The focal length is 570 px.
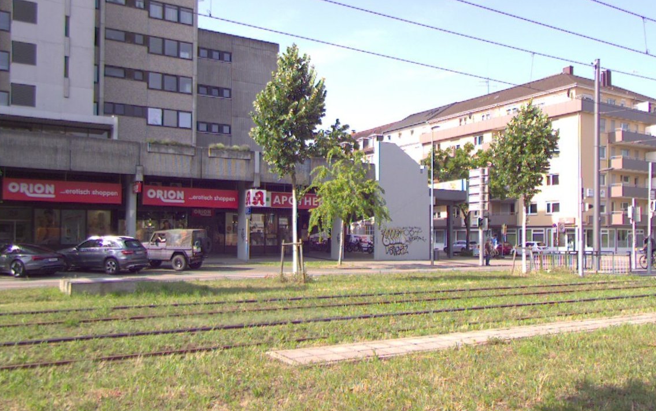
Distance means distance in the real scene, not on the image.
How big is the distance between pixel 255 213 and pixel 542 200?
102 ft

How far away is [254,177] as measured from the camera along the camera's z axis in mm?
35693

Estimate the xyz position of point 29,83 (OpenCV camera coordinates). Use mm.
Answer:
(-20434, -8012, 38980)

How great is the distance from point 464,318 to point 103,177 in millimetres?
33732

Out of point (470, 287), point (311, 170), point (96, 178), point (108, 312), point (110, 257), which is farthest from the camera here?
point (311, 170)

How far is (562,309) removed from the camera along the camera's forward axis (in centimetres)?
1025

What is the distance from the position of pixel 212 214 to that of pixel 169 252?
1326 centimetres

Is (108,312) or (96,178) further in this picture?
(96,178)

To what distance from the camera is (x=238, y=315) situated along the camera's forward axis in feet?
29.9

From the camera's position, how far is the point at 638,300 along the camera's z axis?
40.9ft

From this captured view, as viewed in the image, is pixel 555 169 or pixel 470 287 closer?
pixel 470 287

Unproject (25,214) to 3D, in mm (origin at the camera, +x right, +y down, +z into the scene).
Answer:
(-20529, 582, 38437)

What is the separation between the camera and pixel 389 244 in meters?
41.6

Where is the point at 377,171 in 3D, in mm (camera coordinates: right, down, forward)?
(3556, -2364, 41289)

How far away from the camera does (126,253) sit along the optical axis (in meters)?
25.7

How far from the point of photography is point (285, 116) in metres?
16.4

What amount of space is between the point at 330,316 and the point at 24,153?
25.7m

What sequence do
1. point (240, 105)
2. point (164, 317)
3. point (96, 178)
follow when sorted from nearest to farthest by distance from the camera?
point (164, 317), point (96, 178), point (240, 105)

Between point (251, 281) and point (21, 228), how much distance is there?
104 feet

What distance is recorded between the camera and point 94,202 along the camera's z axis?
37475 millimetres

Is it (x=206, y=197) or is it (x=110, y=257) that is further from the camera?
(x=206, y=197)

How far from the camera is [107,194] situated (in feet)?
107

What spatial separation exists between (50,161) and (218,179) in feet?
42.2
